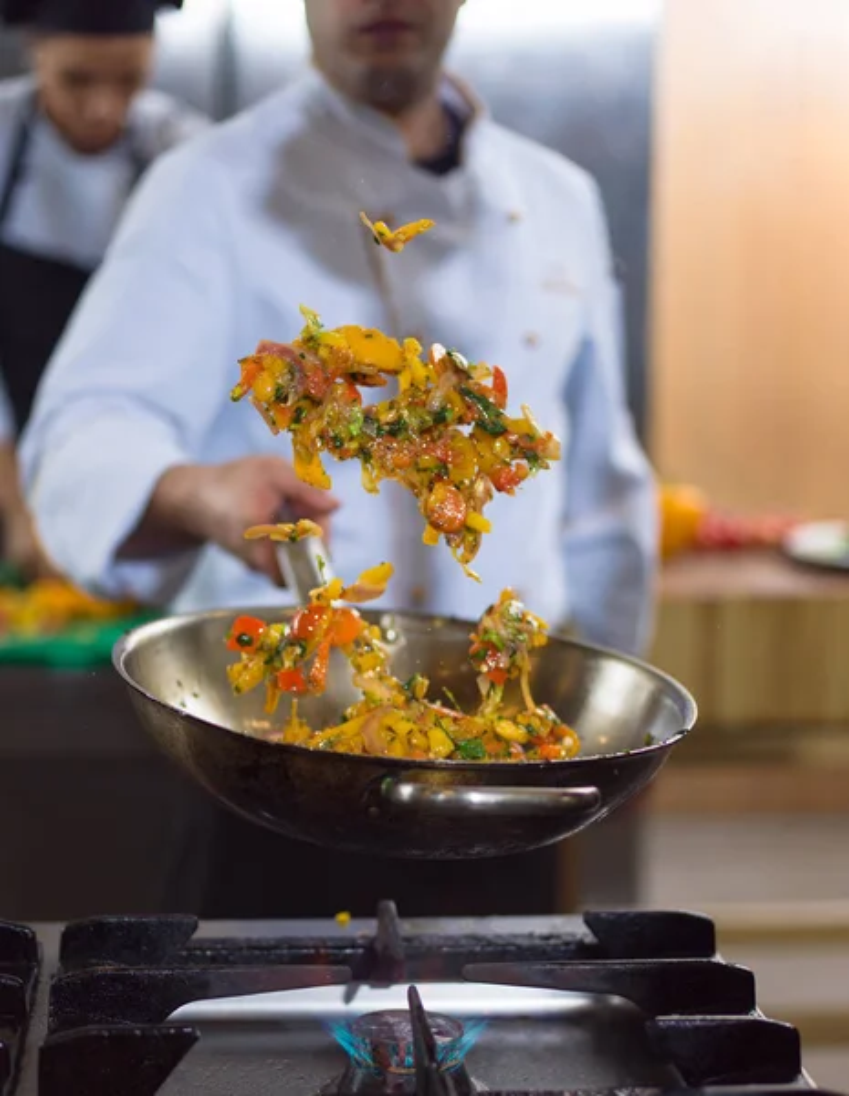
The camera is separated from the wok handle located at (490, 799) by 124.1 cm.
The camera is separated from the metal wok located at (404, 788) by 125.5 cm.
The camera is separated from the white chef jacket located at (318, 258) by 197.5 cm.
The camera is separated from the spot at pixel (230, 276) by 197.7 cm.
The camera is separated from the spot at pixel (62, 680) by 233.6 cm.
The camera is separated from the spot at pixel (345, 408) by 142.3 cm.
